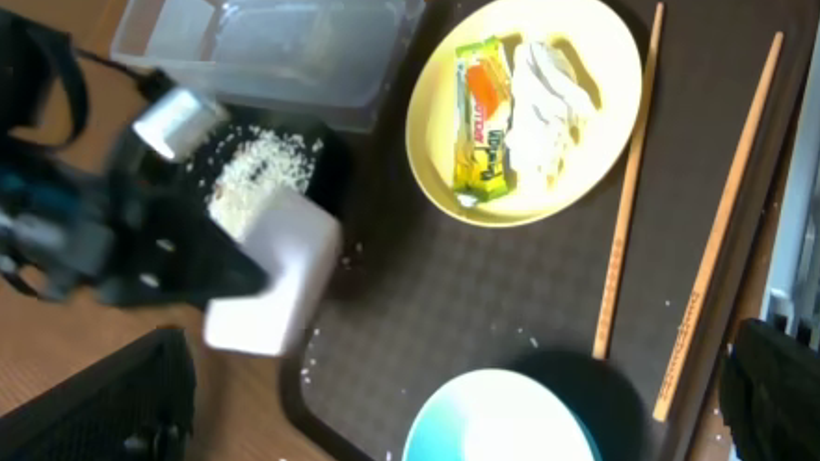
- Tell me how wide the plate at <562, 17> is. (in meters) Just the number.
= 0.186
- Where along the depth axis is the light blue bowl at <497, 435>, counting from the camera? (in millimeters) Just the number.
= 366
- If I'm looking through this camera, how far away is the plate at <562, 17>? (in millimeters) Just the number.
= 445
